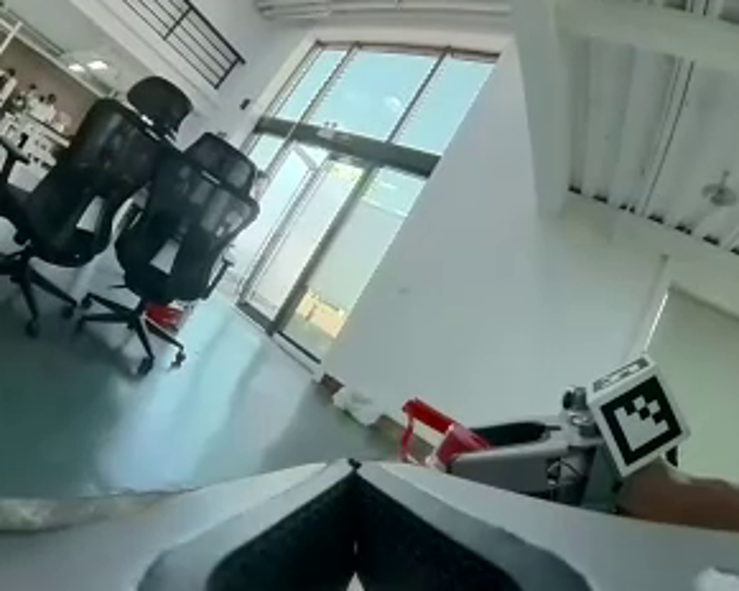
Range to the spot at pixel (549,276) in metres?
3.1 metres.
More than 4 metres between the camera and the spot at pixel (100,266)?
No.
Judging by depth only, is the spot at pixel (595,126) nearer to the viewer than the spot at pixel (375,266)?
Yes.
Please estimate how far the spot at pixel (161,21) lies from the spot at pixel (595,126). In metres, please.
6.2 metres.
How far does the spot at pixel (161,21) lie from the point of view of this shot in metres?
4.7 metres.
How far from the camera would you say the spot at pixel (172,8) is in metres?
4.7 metres.
